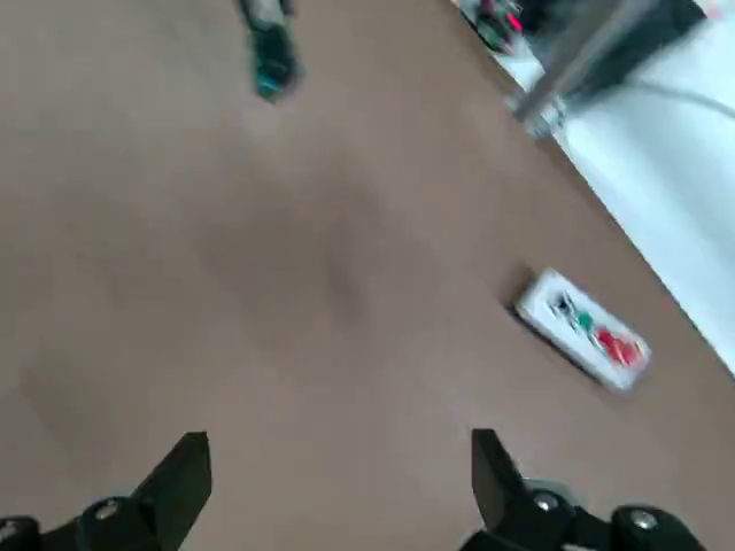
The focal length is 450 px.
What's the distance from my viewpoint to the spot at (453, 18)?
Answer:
721 millimeters
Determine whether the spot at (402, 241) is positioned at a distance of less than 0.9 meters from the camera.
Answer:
Yes
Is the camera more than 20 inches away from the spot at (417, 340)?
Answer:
Yes
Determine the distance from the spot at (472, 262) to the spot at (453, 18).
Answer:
404 millimeters
